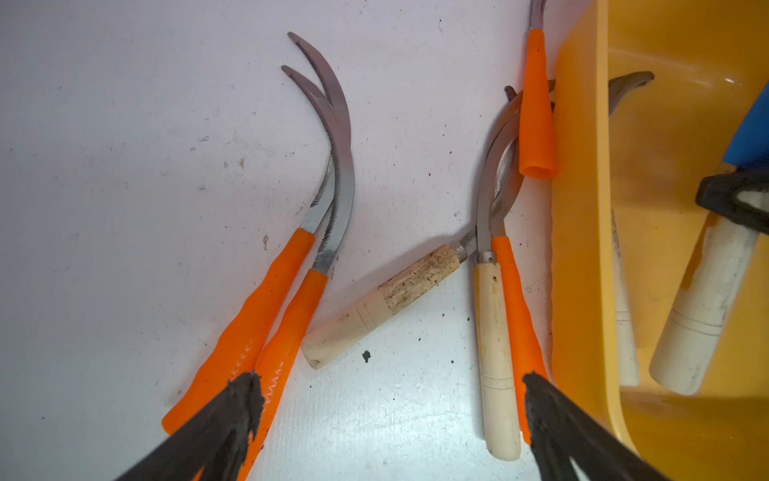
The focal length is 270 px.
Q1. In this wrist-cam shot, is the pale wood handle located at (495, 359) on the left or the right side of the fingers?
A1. right

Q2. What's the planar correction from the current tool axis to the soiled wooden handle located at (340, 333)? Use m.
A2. 0.030 meters left, then 0.050 meters down

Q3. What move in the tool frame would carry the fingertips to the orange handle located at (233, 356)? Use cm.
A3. 10.1 centimeters left, then 5.9 centimeters down, then 6.4 centimeters forward

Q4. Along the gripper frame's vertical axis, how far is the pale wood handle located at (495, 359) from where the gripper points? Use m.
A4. 0.073 meters down

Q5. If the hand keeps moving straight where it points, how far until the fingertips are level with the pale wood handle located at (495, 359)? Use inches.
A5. roughly 2.9 inches

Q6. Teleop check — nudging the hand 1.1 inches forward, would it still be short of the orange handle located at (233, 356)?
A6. yes

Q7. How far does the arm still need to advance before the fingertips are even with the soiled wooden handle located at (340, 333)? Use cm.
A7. roughly 7.4 centimeters

